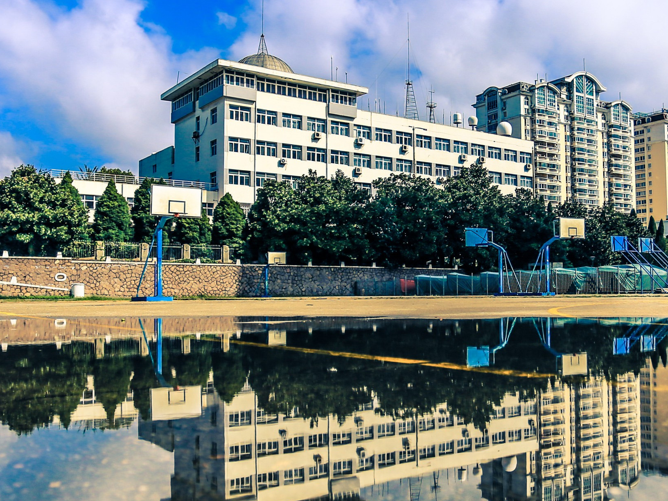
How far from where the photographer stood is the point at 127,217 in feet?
148

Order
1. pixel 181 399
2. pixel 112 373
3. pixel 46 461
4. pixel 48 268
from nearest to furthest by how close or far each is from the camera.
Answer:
pixel 46 461 < pixel 181 399 < pixel 112 373 < pixel 48 268

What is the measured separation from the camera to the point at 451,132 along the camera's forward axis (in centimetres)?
6871

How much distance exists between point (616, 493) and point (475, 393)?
214 cm

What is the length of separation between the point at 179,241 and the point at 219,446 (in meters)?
42.7

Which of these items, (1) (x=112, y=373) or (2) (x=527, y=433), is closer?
(2) (x=527, y=433)

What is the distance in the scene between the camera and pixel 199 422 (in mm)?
3986

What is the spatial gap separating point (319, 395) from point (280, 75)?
55808 mm

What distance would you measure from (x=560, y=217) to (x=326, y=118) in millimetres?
23930

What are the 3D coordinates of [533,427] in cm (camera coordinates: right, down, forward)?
(113, 100, 355)

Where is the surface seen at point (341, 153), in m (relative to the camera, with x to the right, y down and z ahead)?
(0.88, -9.00, 61.24)

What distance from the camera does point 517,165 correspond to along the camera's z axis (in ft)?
239

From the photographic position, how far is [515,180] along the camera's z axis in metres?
72.5

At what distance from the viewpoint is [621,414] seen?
12.4ft

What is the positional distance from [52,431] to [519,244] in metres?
45.4

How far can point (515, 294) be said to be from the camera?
39.8 meters

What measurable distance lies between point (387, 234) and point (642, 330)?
32767 mm

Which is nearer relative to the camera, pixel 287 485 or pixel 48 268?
pixel 287 485

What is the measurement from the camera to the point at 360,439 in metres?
3.48

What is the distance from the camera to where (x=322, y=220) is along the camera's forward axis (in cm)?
4210

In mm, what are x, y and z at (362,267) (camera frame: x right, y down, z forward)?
(2017, 1115, 43962)

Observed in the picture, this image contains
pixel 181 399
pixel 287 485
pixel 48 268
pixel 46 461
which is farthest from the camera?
pixel 48 268

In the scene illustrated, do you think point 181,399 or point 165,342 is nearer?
point 181,399
